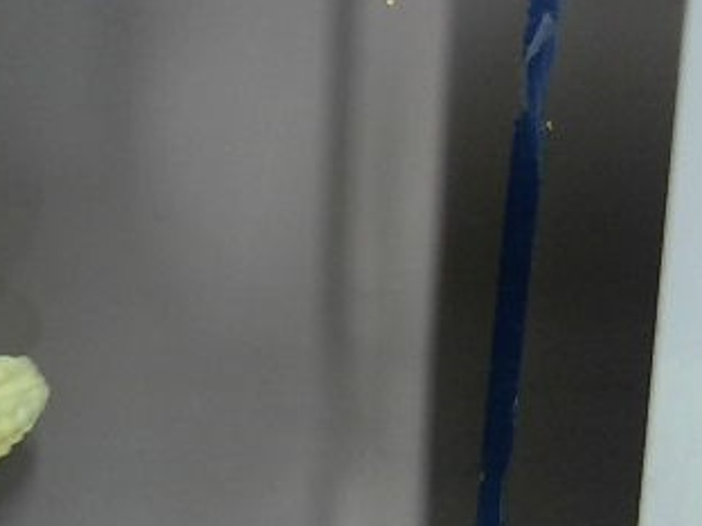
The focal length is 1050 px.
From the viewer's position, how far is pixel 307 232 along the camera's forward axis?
267 mm

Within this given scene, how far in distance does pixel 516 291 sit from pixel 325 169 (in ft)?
0.22

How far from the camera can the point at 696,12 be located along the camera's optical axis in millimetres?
145

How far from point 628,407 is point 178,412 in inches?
5.56

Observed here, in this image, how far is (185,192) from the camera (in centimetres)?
25.2

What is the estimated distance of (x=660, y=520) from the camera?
145 millimetres

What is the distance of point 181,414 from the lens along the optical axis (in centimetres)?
25.7

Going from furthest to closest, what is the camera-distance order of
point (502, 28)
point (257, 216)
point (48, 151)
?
point (502, 28) > point (257, 216) > point (48, 151)

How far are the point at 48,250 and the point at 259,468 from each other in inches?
3.09

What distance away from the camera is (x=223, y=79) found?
0.830 ft

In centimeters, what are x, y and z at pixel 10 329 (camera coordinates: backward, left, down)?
(-23.7, 7.8, 1.5)

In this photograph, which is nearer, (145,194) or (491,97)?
(145,194)

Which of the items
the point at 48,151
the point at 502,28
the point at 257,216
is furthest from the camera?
the point at 502,28

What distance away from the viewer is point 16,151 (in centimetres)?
23.3

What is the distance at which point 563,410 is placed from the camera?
31.0 cm

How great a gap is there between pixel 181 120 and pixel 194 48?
0.02 metres

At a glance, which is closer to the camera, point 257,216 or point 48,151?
point 48,151

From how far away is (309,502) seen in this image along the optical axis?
0.28 meters

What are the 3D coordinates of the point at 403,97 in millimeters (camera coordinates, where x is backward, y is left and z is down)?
(-275, -13, -42)

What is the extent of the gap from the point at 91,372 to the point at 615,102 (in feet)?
0.54

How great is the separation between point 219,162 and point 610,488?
159 millimetres

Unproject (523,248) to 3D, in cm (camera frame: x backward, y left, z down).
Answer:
(-29.6, -4.7, -0.4)

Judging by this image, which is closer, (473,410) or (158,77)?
(158,77)
